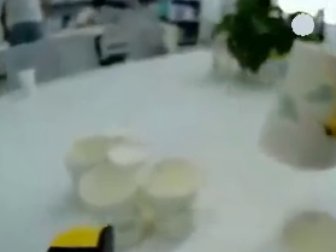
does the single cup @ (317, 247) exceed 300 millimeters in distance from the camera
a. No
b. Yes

a

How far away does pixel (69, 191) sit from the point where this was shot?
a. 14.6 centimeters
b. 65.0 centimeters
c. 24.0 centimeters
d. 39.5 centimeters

d

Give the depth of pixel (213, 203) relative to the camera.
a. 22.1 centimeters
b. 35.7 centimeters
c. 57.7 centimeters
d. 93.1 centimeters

b

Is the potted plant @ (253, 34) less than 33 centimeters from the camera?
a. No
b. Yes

a

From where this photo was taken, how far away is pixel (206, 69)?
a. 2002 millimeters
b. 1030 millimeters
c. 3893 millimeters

b

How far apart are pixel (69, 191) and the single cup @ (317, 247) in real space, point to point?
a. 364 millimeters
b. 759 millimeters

a

